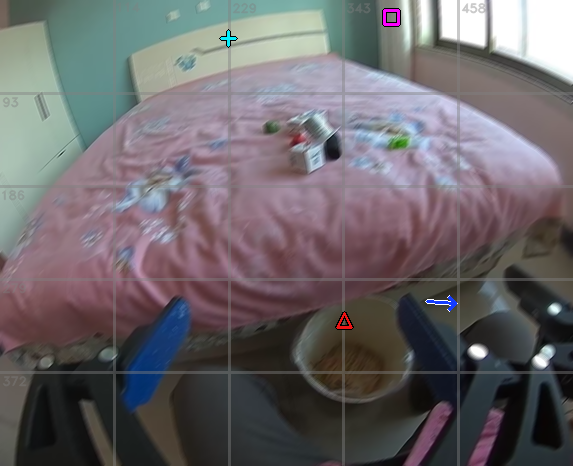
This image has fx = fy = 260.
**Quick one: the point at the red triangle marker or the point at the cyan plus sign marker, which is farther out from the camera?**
The point at the cyan plus sign marker

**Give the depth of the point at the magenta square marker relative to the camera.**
About 1466 mm

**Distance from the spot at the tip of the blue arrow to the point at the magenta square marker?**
About 2192 mm

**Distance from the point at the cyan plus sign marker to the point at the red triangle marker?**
About 2301 mm

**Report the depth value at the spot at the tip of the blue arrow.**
About 773 mm

